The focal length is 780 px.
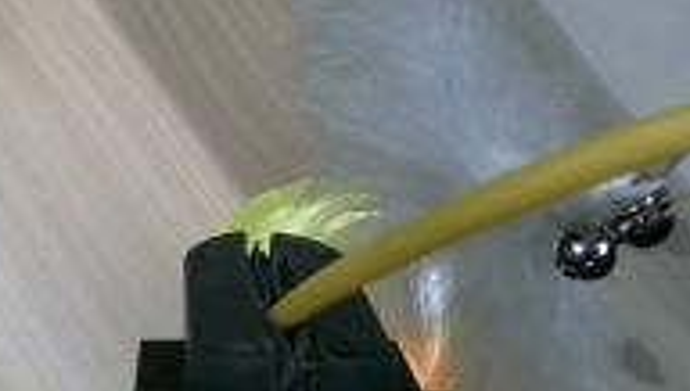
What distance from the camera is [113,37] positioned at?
16.38 inches

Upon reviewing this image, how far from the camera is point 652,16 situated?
0.435 meters

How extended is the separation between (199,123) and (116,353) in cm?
12.9

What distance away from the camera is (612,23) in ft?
1.418

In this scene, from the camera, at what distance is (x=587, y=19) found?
43.1 centimetres

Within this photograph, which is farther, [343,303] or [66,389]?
[66,389]

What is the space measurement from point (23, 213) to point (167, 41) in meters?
0.121

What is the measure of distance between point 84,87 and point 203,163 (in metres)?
0.078

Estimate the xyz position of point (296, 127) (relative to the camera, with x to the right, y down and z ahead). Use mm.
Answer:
(-27, -35, 416)

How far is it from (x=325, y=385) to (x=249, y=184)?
33.2 cm

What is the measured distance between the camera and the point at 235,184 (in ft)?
1.337

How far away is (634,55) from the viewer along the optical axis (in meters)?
0.431

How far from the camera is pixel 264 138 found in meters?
0.413

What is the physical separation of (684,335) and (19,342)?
0.301m

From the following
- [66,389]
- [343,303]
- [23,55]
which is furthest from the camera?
[23,55]

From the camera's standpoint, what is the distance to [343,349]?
84mm

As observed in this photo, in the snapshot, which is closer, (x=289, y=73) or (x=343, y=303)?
(x=343, y=303)

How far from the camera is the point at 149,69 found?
0.415 meters

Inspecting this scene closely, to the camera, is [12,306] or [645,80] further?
[645,80]

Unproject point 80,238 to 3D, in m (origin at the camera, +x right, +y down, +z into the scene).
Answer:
(-0.139, 0.022, 0.397)

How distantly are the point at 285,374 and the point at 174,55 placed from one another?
1.169ft

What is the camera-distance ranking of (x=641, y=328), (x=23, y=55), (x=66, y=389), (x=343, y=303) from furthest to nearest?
1. (x=23, y=55)
2. (x=66, y=389)
3. (x=641, y=328)
4. (x=343, y=303)

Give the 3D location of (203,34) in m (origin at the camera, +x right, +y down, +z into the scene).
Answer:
(-0.077, -0.087, 0.420)
